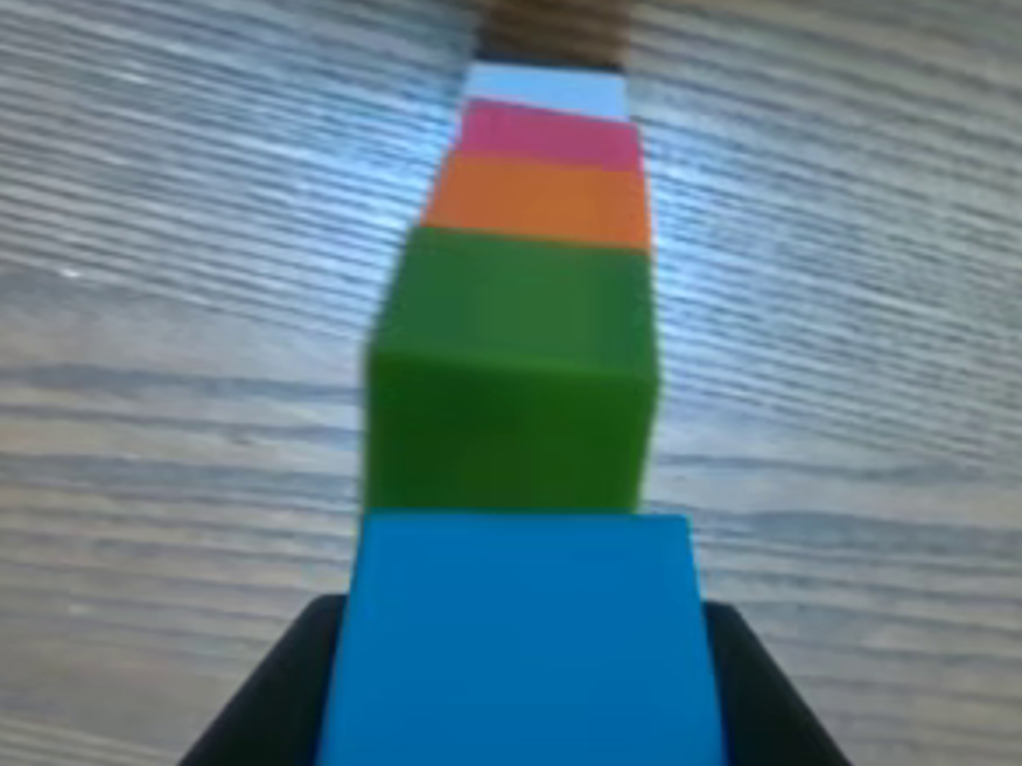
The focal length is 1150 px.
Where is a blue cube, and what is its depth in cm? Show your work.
Position in the image: (523, 757)
Opposite edges: (327, 718), (719, 718)
Size in the image = 719 - 327 = 392 px
Actual size ~ 2.5 cm
Depth = focal length * actual size / size in the image = 1150 * 2.5 / 392 = 7.3 cm
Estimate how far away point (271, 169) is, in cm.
20.1
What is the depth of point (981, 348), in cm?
20.9
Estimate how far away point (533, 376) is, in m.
0.100
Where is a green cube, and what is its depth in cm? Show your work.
Position in the image: (512, 344)
Opposite edges: (369, 369), (656, 369)
Size in the image = 656 - 369 = 287 px
Actual size ~ 2.5 cm
Depth = focal length * actual size / size in the image = 1150 * 2.5 / 287 = 10.0 cm
